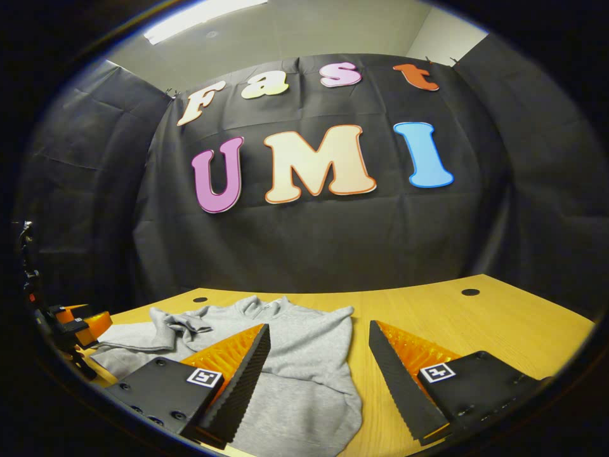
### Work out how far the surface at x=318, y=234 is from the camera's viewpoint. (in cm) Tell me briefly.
The surface at x=318, y=234 sits about 66.1 centimeters away.

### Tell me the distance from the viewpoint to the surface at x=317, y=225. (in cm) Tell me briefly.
Depth: 66.1 centimeters.

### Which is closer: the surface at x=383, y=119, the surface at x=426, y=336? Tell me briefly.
That's the surface at x=426, y=336.

